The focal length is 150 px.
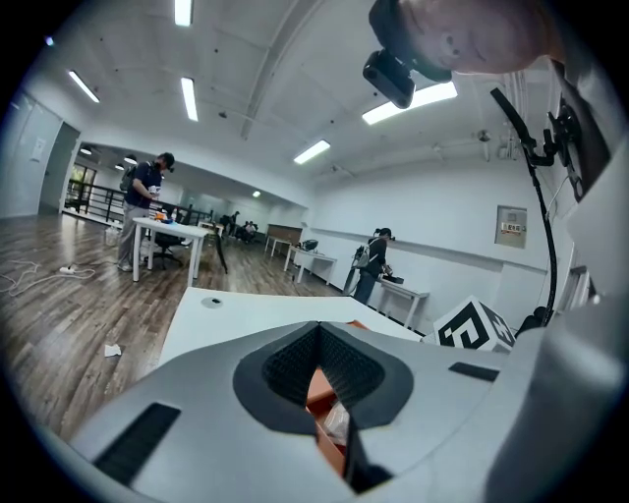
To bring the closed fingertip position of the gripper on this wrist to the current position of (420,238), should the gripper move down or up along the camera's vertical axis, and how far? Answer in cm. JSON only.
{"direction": "up", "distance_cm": 24.3}

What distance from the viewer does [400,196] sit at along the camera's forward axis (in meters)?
2.557

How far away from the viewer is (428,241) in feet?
6.798

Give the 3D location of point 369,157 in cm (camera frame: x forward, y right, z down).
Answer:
(285.8, 113.8, -201.2)

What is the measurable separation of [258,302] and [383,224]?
286.1cm

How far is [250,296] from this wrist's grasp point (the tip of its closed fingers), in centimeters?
48.4

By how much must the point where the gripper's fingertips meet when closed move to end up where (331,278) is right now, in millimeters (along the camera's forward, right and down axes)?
(3734, 380, 707)

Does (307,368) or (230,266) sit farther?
(230,266)

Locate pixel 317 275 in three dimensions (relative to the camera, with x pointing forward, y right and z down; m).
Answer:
(4.311, 0.031, 0.763)

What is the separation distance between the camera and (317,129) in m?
2.637

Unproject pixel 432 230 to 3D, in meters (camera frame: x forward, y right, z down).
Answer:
(2.032, 1.862, -0.309)

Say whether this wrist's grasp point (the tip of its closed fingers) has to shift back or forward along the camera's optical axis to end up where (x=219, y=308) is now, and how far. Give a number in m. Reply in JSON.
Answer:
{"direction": "forward", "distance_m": 0.257}

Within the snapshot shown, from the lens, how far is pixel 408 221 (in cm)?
240.0

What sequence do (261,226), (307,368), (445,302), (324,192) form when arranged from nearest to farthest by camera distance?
(307,368), (445,302), (324,192), (261,226)

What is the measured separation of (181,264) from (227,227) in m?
3.775

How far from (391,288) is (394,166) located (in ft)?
8.149

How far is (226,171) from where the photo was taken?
3349mm

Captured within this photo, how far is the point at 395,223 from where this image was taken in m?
2.601

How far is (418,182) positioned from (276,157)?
12.429 ft

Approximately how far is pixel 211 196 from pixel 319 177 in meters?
4.048

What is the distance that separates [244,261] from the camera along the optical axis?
11.915ft

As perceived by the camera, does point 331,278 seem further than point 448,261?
Yes

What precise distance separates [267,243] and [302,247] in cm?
269.2

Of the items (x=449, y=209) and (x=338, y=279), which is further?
(x=338, y=279)

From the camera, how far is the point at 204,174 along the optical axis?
162.92 inches

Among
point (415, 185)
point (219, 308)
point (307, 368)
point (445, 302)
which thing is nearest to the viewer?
point (307, 368)

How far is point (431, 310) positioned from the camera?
6.197 ft
